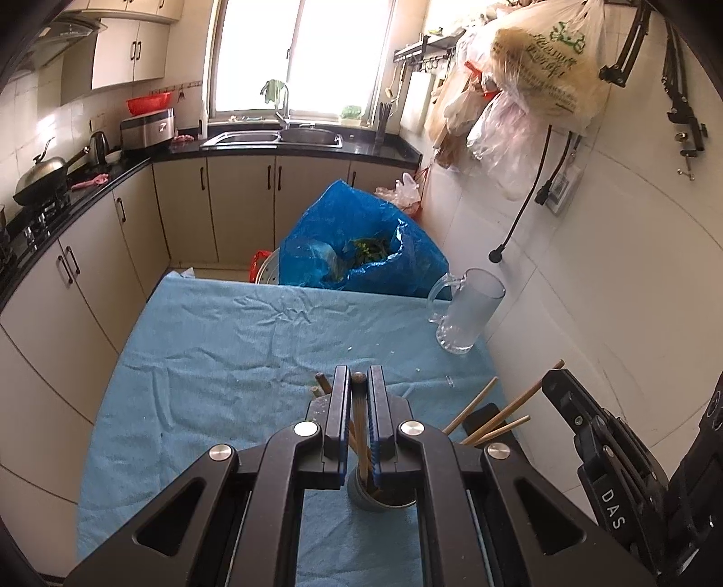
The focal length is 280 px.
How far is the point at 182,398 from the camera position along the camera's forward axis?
34.2 cm

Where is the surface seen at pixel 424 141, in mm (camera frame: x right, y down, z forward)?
(323, -796, 1184)

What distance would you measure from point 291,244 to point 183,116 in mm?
1602

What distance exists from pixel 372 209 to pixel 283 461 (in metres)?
0.751

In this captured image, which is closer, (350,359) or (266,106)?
(350,359)

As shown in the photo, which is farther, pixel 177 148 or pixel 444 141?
pixel 177 148

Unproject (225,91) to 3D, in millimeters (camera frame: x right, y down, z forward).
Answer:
(-916, -1451, 1331)

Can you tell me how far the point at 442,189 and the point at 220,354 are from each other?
977 millimetres

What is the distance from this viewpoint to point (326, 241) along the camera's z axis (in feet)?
2.494

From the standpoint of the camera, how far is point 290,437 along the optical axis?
0.073 meters

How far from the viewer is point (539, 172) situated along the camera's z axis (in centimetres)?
46.7

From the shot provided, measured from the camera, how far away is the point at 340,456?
0.071 meters

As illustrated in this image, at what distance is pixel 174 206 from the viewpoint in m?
1.253

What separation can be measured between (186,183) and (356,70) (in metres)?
1.269

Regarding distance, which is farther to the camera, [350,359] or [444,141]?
[444,141]

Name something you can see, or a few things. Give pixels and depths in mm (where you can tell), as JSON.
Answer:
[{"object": "blue bag", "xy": [361, 244], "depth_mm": 832}, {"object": "table", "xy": [217, 342], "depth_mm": 428}, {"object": "metal utensil holder", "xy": [382, 494]}, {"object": "empty glass mug", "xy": [467, 311]}]

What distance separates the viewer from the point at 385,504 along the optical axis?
22.8cm

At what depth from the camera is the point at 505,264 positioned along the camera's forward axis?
63.7 cm
